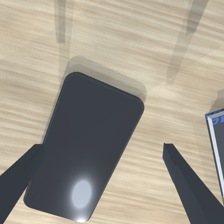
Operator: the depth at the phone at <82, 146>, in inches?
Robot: About 6.7in.
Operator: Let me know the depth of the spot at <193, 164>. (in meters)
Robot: About 0.186m.
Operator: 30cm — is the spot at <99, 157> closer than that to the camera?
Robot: Yes.
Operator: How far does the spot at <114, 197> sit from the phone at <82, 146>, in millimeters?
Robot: About 76mm.
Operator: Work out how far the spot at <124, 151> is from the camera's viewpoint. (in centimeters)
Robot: About 18.1cm.
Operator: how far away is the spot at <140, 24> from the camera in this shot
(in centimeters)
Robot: About 14.5cm.
